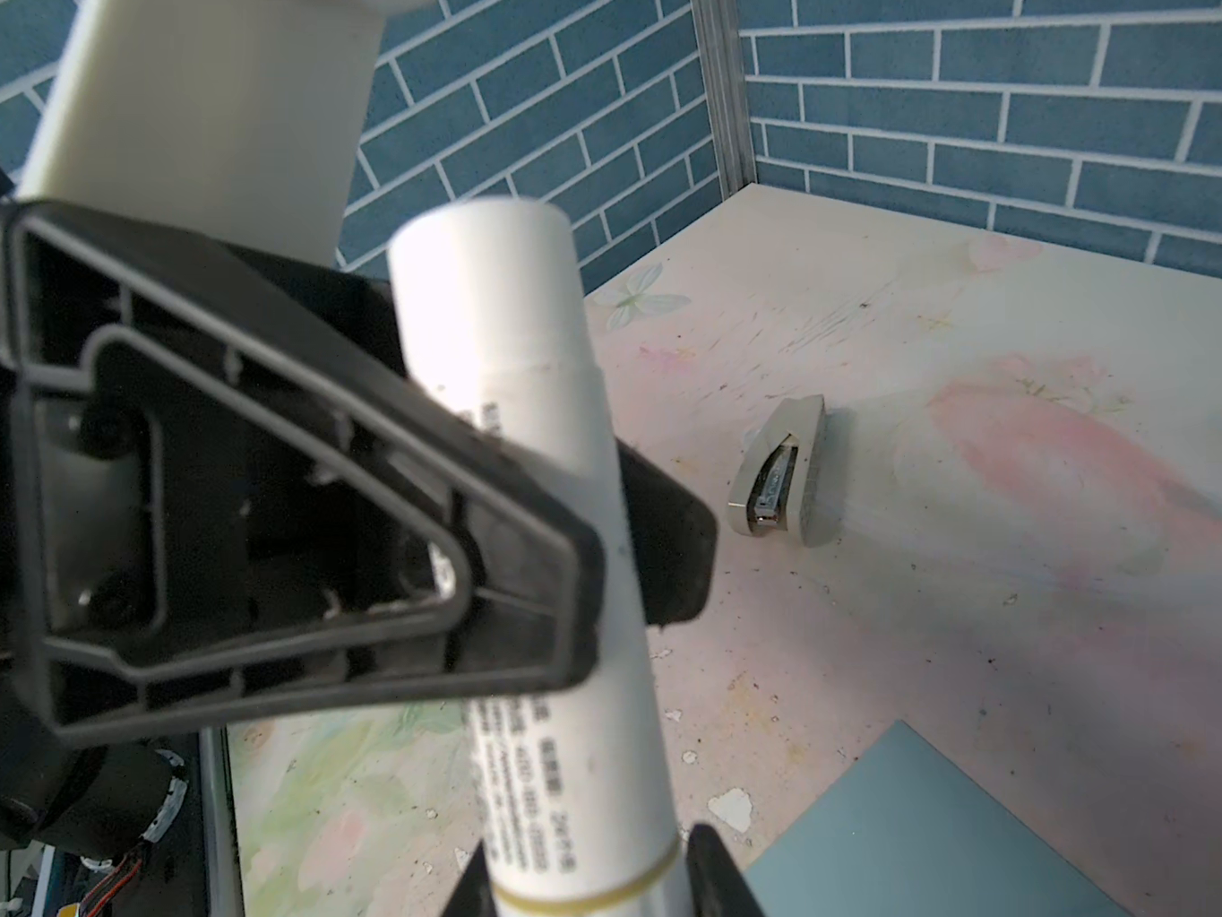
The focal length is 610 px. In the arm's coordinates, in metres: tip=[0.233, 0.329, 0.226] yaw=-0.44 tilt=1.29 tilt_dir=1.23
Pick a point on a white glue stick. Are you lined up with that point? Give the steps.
White glue stick: at (572, 774)
Going straight down, the gripper lands at: (583, 858)
Offset right in the picture ≈ 0.011 m
Offset up in the picture ≈ -0.005 m, after correcting for the viewing angle (in raw pixels, the point is above the landing spot)
Picture right, in the arm's axes = (cos(yaw), sin(yaw)) = (cos(-0.44), sin(-0.44)) = (0.905, -0.426)
Picture up, in the arm's axes = (-sin(yaw), cos(yaw)) = (0.426, 0.905)
Move = offset right × picture right + offset up × picture up = 0.011 × (0.905, -0.426) + (-0.005) × (0.426, 0.905) = (0.008, -0.009) m
New position = tip + move = (0.233, 0.329) + (0.008, -0.009) = (0.241, 0.320) m
Length of the move = √(0.008² + (-0.009)²) = 0.012 m
Lined up (within 0.02 m)? 0.012 < 0.02, so yes
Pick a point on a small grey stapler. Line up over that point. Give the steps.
Small grey stapler: at (769, 502)
Going straight down, the gripper lands at: (583, 858)
Offset right in the picture ≈ 0.061 m
Offset up in the picture ≈ 0.244 m
Picture right, in the arm's axes = (cos(yaw), sin(yaw)) = (cos(-0.44), sin(-0.44)) = (0.905, -0.426)
Picture up, in the arm's axes = (-sin(yaw), cos(yaw)) = (0.426, 0.905)
Move = offset right × picture right + offset up × picture up = 0.061 × (0.905, -0.426) + 0.244 × (0.426, 0.905) = (0.159, 0.195) m
New position = tip + move = (0.233, 0.329) + (0.159, 0.195) = (0.392, 0.524) m
Length of the move = √(0.159² + 0.195²) = 0.252 m
Lined up to begin with (within 0.02 m)? 0.252 ≥ 0.02, so no
